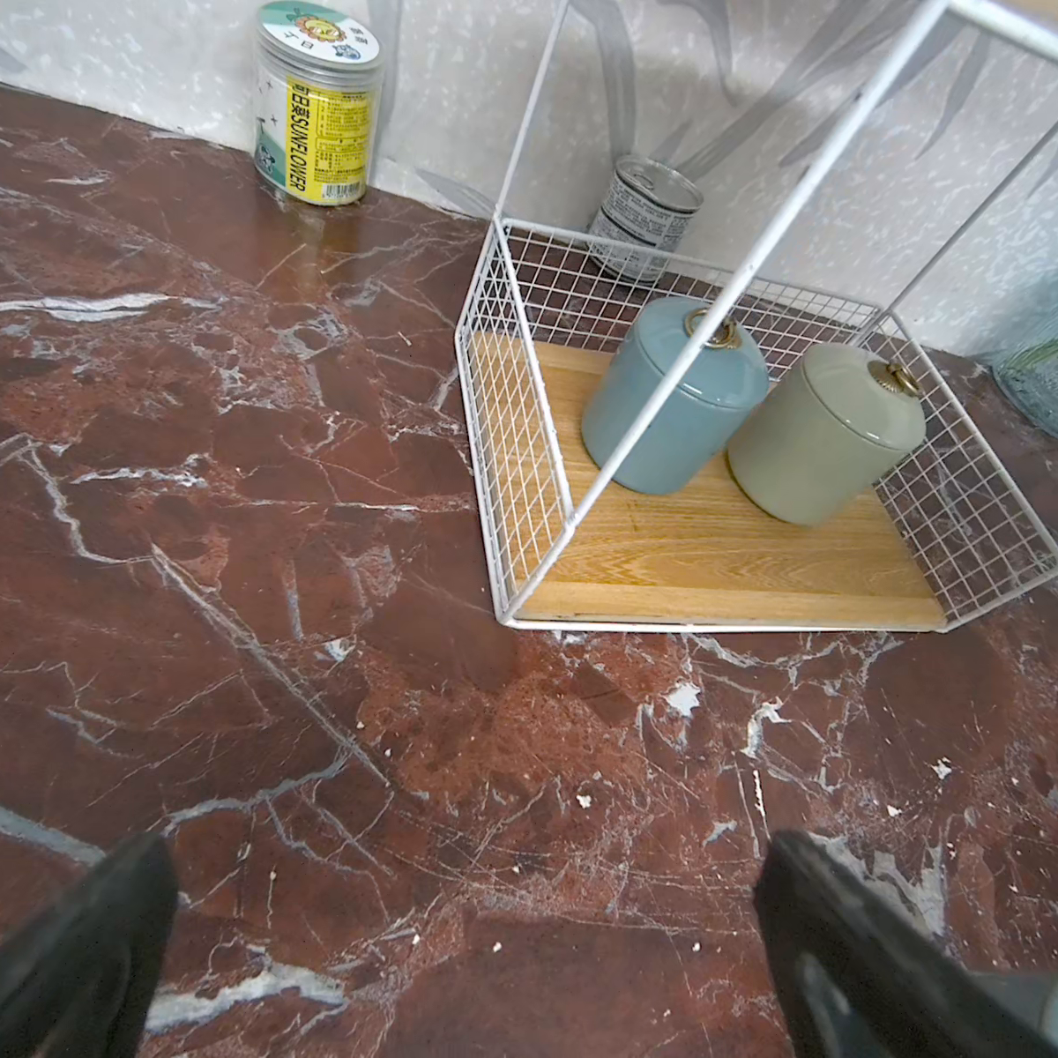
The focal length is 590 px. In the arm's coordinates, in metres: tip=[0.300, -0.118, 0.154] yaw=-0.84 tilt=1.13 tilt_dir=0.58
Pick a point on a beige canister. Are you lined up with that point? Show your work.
Beige canister: at (830, 431)
Going straight down, the gripper lands at: (345, 933)
Offset right in the picture ≈ 0.220 m
Offset up in the picture ≈ 0.206 m
Picture right, in the arm's axes = (cos(yaw), sin(yaw)) = (cos(-0.84), sin(-0.84)) = (0.667, -0.745)
Picture up, in the arm's axes = (-sin(yaw), cos(yaw)) = (0.745, 0.667)
Move = offset right × picture right + offset up × picture up = 0.220 × (0.667, -0.745) + 0.206 × (0.745, 0.667) = (0.300, -0.026) m
New position = tip + move = (0.300, -0.118) + (0.300, -0.026) = (0.600, -0.144) m
Distance to move = √(0.300² + (-0.026)²) = 0.301 m
Lined up (within 0.02 m)? 0.301 ≥ 0.02, so no
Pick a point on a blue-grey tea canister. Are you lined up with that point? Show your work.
Blue-grey tea canister: at (725, 383)
Going straight down, the gripper lands at: (345, 933)
Offset right in the picture ≈ 0.144 m
Offset up in the picture ≈ 0.203 m
Picture right, in the arm's axes = (cos(yaw), sin(yaw)) = (cos(-0.84), sin(-0.84)) = (0.667, -0.745)
Picture up, in the arm's axes = (-sin(yaw), cos(yaw)) = (0.745, 0.667)
Move = offset right × picture right + offset up × picture up = 0.144 × (0.667, -0.745) + 0.203 × (0.745, 0.667) = (0.247, 0.028) m
New position = tip + move = (0.300, -0.118) + (0.247, 0.028) = (0.547, -0.090) m
Distance to move = √(0.247² + 0.028²) = 0.249 m
Lined up (within 0.02 m)? 0.249 ≥ 0.02, so no
